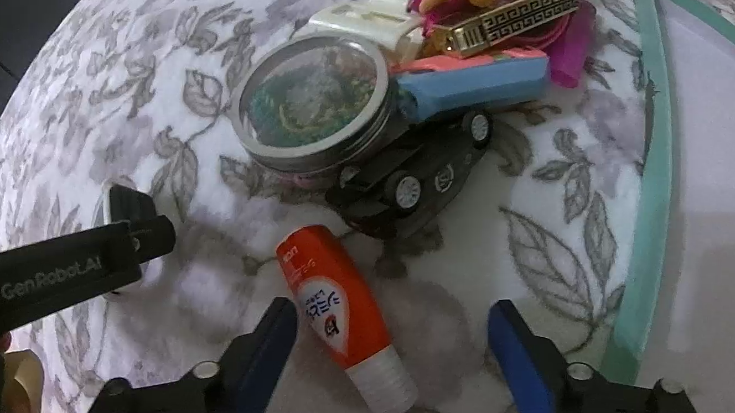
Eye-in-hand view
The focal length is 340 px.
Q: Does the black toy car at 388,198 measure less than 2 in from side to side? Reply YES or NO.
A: YES.
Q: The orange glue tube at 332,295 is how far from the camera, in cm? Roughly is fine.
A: 11 cm.
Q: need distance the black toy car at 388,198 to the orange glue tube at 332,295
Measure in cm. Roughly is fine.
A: 4 cm.
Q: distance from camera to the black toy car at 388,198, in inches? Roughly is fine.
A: 4 in.
